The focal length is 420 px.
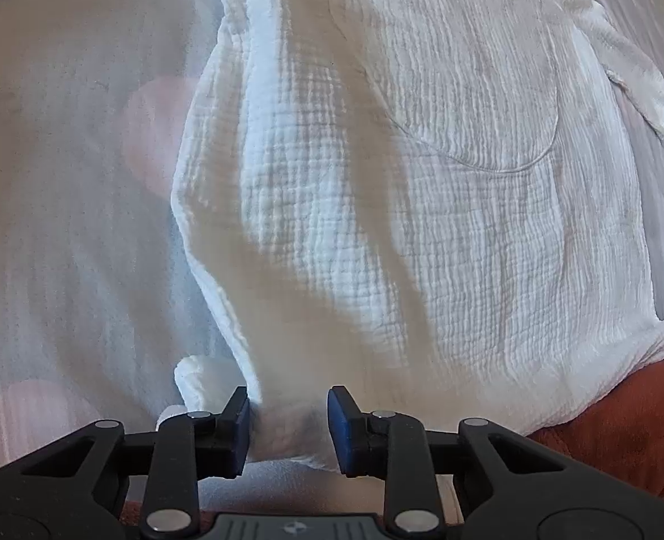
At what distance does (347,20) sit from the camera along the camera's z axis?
251 mm

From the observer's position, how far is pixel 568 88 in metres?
0.36

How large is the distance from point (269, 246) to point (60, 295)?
10.6 cm

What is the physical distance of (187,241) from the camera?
0.606 feet

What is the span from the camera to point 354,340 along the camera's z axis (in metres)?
0.20

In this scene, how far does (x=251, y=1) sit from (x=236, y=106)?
6.8cm

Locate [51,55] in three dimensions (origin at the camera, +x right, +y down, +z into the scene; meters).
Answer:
(-0.154, -0.126, 0.177)

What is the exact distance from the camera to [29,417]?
0.510 ft

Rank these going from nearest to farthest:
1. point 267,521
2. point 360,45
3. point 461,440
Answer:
point 267,521
point 461,440
point 360,45

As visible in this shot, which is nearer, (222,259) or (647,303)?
(222,259)

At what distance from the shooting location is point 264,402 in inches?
6.07

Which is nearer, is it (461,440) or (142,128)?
(461,440)

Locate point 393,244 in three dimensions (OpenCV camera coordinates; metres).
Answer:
(0.036, -0.015, 0.244)

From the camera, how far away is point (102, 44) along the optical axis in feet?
0.62

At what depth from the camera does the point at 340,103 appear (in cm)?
21.9

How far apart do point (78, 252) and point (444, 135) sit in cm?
23.2

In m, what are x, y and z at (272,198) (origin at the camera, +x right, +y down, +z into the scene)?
(-0.029, -0.035, 0.205)

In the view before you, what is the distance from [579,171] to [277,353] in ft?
1.09

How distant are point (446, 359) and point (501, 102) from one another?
8.10 inches

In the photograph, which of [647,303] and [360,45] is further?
[647,303]

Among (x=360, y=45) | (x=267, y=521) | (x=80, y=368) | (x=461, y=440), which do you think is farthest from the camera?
(x=360, y=45)

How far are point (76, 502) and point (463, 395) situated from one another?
242 millimetres

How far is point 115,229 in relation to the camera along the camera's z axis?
0.19m
